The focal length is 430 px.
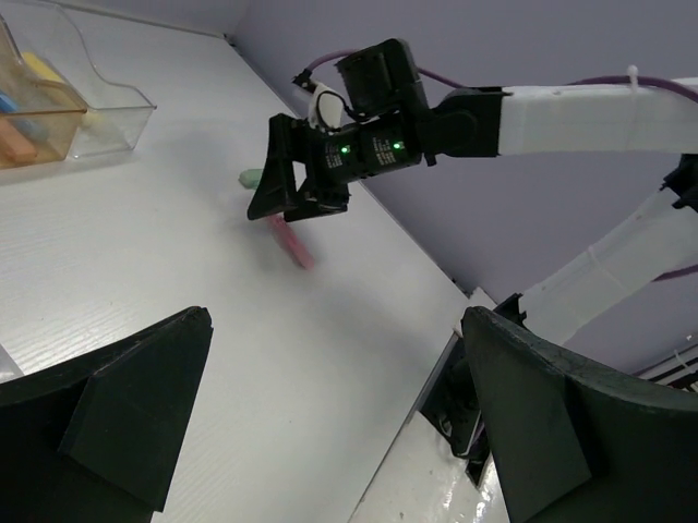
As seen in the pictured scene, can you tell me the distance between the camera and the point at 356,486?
390 millimetres

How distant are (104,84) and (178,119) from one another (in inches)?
4.44

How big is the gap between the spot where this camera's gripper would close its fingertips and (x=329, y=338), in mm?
348

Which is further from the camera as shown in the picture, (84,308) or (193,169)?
(193,169)

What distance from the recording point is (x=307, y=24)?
824 millimetres

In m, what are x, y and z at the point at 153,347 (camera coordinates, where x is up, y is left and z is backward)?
(-0.020, 0.051, -0.109)

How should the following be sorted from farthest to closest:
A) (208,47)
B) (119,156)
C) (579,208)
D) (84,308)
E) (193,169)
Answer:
(208,47) → (579,208) → (193,169) → (119,156) → (84,308)

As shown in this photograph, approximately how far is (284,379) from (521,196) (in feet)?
1.804

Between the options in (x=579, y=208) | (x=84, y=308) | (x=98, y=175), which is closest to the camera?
(x=84, y=308)

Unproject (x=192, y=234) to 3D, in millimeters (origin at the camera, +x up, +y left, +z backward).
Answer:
(35, 172, -458)

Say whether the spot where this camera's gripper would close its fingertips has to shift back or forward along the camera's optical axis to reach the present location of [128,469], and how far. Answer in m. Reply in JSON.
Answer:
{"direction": "back", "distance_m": 0.052}

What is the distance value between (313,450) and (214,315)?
15.7cm

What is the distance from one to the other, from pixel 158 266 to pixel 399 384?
0.994 ft

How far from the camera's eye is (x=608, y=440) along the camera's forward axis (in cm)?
6.7

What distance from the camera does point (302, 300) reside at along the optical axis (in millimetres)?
503

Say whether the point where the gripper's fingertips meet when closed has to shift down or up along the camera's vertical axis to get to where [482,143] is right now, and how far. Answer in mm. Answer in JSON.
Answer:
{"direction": "up", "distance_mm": 131}

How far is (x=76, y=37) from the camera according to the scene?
0.464 meters

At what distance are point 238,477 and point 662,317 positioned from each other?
70.9cm

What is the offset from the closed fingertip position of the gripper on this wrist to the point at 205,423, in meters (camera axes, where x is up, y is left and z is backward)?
(-0.108, 0.111, -0.189)

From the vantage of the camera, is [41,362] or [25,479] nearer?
[25,479]

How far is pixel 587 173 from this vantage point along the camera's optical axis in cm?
69.5

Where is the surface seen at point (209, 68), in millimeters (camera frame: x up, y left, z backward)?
(342, 243, -725)

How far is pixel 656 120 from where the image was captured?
0.354 metres

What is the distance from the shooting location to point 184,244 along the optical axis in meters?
0.442

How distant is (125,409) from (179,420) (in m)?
0.032

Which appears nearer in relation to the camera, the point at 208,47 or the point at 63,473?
the point at 63,473

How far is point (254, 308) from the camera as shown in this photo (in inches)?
17.62
